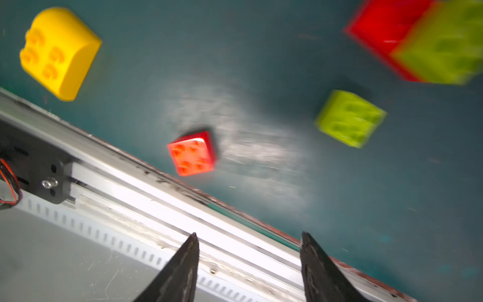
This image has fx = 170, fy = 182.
> Seen from the wrist camera, is moving the yellow plastic brick at pixel (x=349, y=117) toward the lime brick at pixel (x=440, y=51) a move to the right or to the left?
Right
> As seen in this image, should the gripper go up or down to move away from the yellow plastic brick at pixel (x=349, y=117)?
Down
> As the frame is displayed, does the yellow plastic brick at pixel (x=349, y=117) sit down or up from the lime brick at pixel (x=440, y=51)?
Down
